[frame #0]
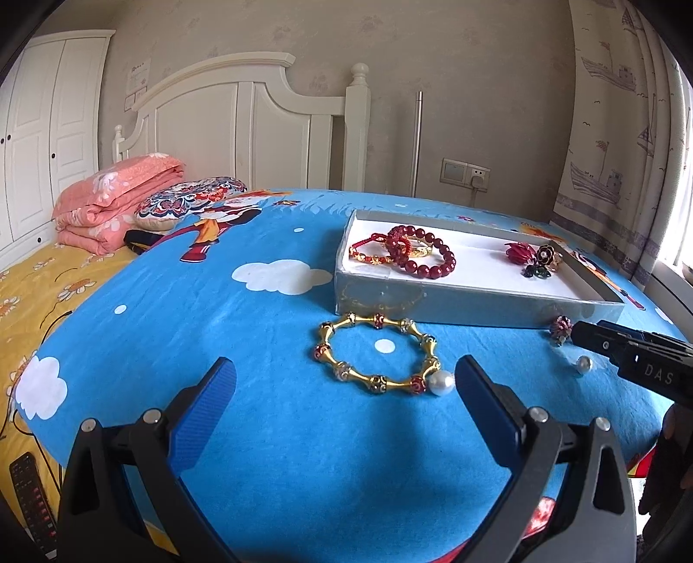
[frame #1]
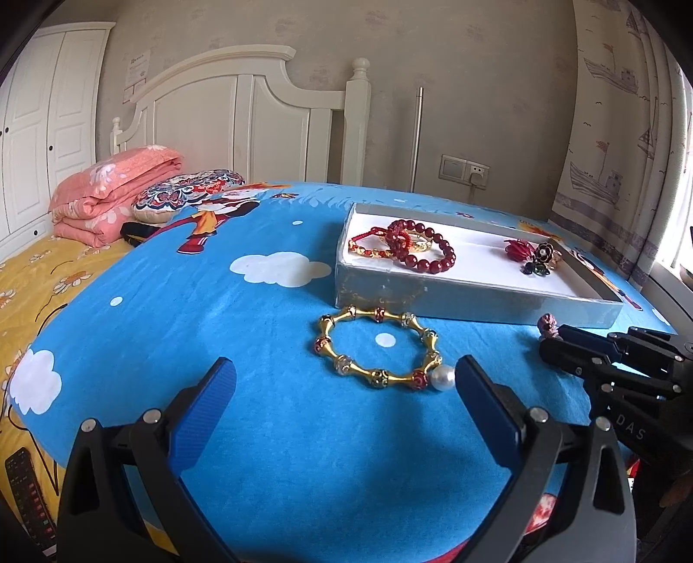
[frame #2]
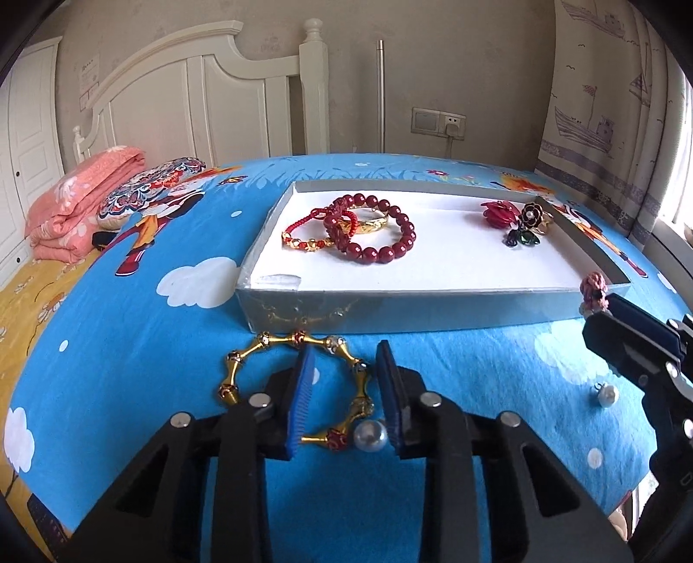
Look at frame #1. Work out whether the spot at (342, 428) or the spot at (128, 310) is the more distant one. The spot at (128, 310) lies farther out.
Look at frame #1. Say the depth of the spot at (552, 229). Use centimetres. Estimated at 51.5 cm.
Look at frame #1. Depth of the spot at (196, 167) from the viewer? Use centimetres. Looks like 94.9 cm.
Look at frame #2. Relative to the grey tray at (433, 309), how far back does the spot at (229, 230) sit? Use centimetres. 11.2 cm more distance.
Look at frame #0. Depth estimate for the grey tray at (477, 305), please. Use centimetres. The grey tray at (477, 305) sits about 16.5 cm away.
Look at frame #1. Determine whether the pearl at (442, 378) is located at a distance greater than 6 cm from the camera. Yes
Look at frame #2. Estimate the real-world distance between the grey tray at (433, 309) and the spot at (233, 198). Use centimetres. Approximately 28.4 cm.
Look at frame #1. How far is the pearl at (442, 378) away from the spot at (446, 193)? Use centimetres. Close to 85.4 cm.
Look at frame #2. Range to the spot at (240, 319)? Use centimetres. Somewhere near 15.0 cm.
